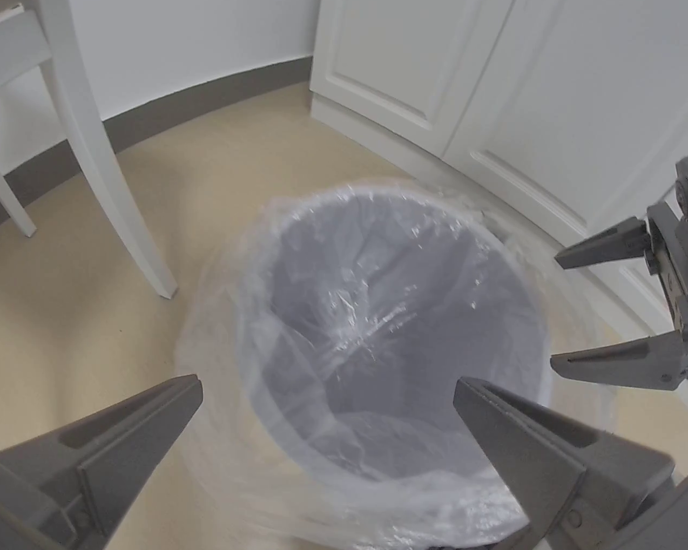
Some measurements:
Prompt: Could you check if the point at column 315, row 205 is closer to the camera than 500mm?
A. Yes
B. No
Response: A.

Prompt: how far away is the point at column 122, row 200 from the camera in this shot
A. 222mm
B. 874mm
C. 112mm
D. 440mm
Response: A.

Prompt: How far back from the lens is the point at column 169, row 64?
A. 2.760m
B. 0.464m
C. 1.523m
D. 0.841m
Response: B.

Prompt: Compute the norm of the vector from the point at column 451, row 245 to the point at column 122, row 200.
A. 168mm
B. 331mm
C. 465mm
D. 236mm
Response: B.

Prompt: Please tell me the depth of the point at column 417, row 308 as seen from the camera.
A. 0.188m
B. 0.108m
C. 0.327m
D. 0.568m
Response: C.

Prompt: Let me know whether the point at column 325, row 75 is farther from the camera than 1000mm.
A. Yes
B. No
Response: B.

